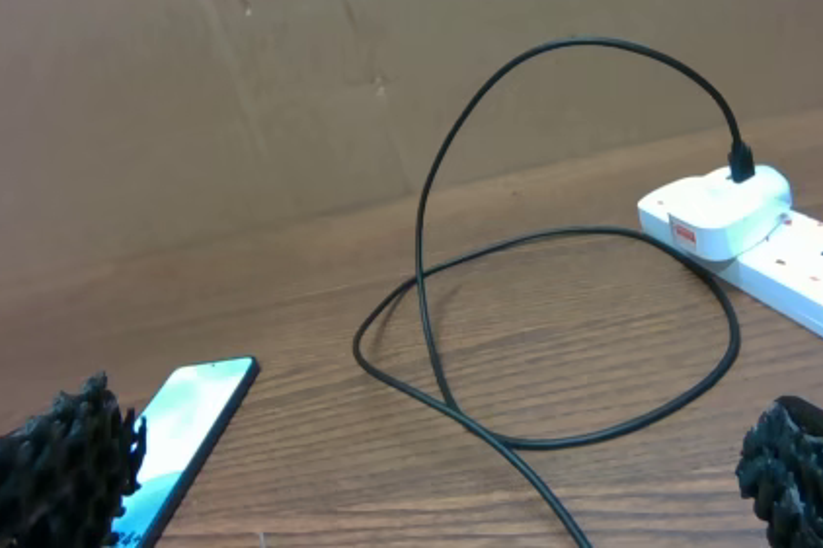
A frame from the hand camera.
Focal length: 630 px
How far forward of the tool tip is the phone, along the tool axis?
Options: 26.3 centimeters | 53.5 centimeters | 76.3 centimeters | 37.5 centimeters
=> 26.3 centimeters
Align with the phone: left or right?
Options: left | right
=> left
